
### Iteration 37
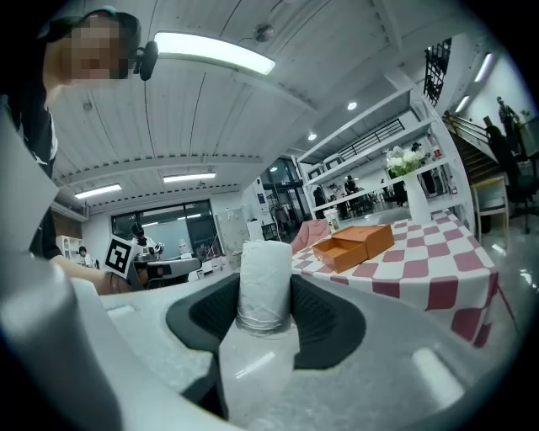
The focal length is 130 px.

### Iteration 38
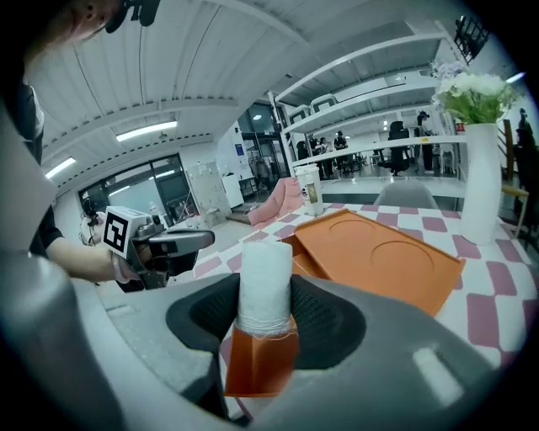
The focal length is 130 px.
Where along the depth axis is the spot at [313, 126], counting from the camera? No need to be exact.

140 cm

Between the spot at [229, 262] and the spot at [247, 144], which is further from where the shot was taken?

the spot at [247, 144]

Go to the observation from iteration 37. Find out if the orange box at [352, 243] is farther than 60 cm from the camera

no

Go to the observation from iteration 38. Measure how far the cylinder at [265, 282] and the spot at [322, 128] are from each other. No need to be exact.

211 cm

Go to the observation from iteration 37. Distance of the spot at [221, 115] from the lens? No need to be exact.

173 cm

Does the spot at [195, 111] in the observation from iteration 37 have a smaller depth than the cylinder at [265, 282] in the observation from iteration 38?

no

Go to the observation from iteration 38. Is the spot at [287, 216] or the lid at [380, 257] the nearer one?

the lid at [380, 257]

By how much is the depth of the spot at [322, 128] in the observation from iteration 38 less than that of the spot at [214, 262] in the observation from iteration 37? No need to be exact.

218 cm

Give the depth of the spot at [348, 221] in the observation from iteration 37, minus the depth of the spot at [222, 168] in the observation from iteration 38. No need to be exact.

-229 cm

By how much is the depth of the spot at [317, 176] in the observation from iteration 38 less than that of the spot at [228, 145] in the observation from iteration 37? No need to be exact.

215 cm

